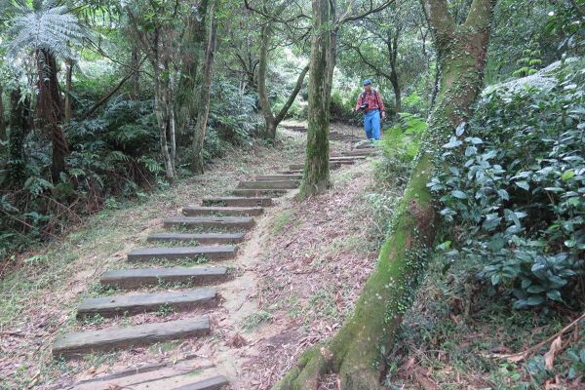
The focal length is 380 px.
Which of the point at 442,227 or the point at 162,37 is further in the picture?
the point at 162,37

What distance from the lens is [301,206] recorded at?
6238mm

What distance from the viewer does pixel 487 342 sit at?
8.27ft

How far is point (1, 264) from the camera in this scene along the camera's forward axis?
18.5 feet

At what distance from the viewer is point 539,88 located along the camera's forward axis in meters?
3.35

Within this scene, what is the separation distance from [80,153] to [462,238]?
7702 mm

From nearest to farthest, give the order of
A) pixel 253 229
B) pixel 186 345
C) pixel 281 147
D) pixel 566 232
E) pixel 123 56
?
pixel 566 232, pixel 186 345, pixel 253 229, pixel 123 56, pixel 281 147

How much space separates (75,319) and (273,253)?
2.43 meters

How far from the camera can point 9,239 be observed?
6297 millimetres

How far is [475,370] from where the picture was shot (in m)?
2.39

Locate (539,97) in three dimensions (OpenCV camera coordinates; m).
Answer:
(2.03, -0.80, 3.10)

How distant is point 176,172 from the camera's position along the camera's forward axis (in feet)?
29.5

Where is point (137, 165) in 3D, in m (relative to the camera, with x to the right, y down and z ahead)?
(-3.53, -0.68, 8.62)

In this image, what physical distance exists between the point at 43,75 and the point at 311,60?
4818mm

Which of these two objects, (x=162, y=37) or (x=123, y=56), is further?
(x=123, y=56)

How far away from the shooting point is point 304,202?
6.36 metres

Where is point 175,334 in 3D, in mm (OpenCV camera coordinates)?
(-1140, 1369, 3699)

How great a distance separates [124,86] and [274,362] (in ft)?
29.6

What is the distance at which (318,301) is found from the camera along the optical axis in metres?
3.71

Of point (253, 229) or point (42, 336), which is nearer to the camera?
point (42, 336)

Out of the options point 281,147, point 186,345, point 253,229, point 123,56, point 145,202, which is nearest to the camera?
point 186,345

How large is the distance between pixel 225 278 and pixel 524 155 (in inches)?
136

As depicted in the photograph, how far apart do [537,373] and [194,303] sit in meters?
3.22
